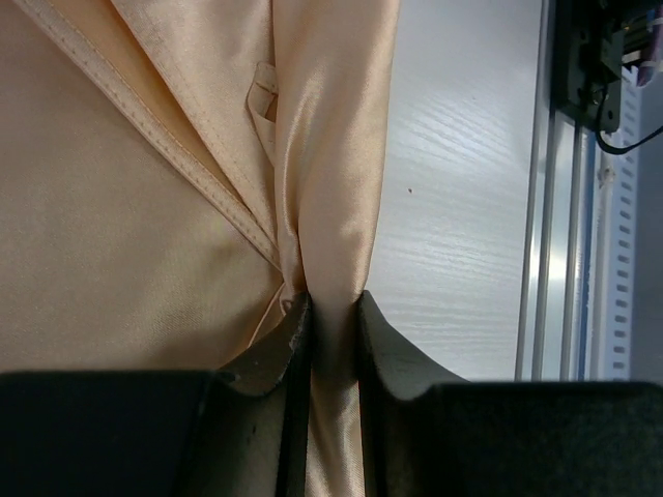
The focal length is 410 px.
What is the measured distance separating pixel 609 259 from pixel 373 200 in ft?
0.756

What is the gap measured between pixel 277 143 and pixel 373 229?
46mm

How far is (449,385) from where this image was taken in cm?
3.5

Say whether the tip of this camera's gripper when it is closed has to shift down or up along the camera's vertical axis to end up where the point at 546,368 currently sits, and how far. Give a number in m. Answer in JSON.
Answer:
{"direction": "down", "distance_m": 0.053}

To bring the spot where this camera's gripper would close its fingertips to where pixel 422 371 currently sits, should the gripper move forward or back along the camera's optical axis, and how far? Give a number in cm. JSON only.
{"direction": "back", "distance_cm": 6.9}

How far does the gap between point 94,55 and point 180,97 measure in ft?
0.087

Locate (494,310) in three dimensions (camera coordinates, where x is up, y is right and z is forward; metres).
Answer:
(-0.033, 0.086, 0.221)

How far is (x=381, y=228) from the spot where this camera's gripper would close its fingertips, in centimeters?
4.8

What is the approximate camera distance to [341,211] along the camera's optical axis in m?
0.138

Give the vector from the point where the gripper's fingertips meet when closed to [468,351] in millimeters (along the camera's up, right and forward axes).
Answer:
(-34, 70, 60)

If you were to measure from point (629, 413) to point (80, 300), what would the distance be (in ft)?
0.434

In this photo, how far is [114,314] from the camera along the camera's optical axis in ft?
0.407

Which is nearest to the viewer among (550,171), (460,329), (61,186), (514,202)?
(61,186)

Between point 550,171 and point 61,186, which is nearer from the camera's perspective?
point 61,186

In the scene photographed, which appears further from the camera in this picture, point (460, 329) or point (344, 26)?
point (460, 329)

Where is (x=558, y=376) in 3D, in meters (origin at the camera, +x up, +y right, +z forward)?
(-0.078, 0.137, 0.250)

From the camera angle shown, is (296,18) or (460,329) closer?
(296,18)

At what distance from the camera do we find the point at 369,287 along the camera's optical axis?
0.177 m

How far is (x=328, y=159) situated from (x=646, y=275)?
1.006 feet

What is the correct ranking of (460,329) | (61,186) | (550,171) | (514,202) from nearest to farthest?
(61,186), (460,329), (514,202), (550,171)

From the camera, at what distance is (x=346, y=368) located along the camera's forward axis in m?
0.142

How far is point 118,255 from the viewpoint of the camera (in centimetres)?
12.5

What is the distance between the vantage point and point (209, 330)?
14.0 centimetres

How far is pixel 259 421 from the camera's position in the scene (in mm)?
46

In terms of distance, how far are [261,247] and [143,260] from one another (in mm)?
39

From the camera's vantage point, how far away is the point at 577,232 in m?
0.267

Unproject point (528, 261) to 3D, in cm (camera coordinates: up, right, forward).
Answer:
(-0.7, 11.3, 23.9)
